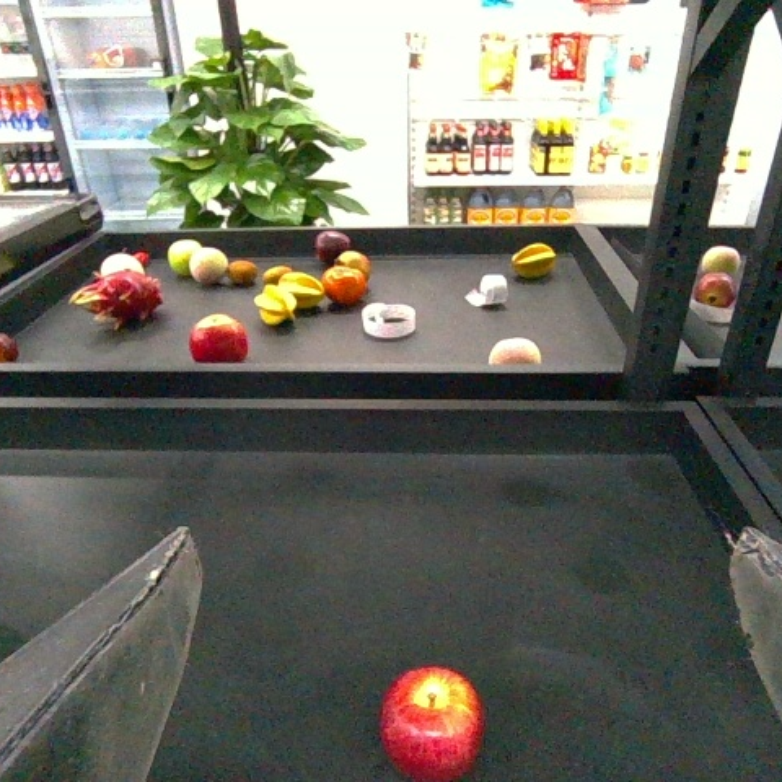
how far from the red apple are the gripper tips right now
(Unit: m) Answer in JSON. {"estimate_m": 0.413}
